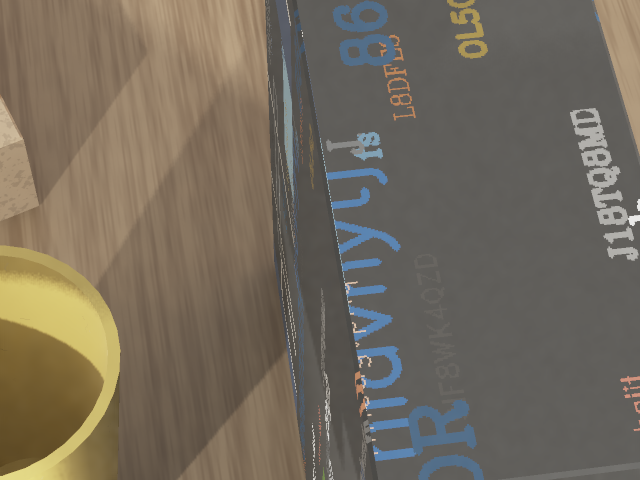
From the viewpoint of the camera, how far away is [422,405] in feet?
0.984

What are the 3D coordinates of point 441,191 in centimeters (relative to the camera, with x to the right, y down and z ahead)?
(2.3, -0.9, 32.5)

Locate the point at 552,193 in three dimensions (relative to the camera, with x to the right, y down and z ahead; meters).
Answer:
(0.044, -0.009, 0.325)

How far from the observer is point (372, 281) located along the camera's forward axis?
1.030 feet

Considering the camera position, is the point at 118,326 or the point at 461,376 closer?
the point at 461,376

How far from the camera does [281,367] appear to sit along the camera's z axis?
526 mm

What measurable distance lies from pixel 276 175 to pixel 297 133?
0.100 metres

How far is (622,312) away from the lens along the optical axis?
311 mm

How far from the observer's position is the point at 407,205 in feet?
1.060

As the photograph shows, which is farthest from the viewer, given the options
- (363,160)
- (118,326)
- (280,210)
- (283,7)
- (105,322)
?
(118,326)

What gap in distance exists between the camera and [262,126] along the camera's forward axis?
57.7cm

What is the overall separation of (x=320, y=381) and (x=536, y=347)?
0.321 ft

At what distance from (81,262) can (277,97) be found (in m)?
0.136

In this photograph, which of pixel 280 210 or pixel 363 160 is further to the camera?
pixel 280 210

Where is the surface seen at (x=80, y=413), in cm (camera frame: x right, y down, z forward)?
(-6.6, 4.8, 47.6)

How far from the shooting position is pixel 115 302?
0.539 m

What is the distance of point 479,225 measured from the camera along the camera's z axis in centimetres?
32.1

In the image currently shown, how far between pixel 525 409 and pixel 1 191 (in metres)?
0.282

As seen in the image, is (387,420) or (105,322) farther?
(105,322)

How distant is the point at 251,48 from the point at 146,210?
75 millimetres

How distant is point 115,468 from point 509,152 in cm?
17.1

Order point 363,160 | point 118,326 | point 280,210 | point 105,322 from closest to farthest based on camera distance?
1. point 363,160
2. point 105,322
3. point 280,210
4. point 118,326

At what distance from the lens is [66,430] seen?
48.9cm
